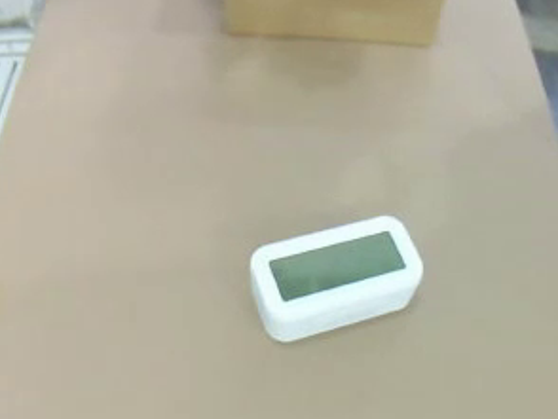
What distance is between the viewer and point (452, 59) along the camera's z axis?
78.4 cm

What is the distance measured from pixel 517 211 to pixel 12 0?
184.9cm

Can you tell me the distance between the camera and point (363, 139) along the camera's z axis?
2.301 ft

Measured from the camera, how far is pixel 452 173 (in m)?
0.68

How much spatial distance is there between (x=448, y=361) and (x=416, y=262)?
0.294 feet

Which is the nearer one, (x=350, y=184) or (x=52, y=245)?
(x=52, y=245)

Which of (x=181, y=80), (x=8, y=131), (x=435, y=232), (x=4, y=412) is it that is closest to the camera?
(x=4, y=412)

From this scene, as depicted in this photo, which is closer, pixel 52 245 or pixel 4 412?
pixel 4 412

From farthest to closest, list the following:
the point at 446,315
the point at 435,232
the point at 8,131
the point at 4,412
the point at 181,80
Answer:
1. the point at 181,80
2. the point at 8,131
3. the point at 435,232
4. the point at 446,315
5. the point at 4,412

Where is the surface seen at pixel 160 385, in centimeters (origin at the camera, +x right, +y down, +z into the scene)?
(-9.8, 13.9, 53.9)

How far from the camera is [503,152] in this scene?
0.70 metres

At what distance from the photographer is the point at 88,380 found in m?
0.54

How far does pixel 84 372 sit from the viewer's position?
1.786 ft

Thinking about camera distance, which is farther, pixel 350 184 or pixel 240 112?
pixel 240 112

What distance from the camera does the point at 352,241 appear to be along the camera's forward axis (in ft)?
1.88

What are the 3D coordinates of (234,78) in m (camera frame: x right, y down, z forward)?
(-0.050, -0.143, 0.744)

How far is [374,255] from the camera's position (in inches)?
22.26

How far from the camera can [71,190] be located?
0.65 metres

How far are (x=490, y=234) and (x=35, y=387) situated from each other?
0.44 m

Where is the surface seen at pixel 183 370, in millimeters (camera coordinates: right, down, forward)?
(-80, 129, 548)

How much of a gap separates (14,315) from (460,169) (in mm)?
450

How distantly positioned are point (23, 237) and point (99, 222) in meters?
0.07

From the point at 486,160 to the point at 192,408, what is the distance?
39.1 centimetres
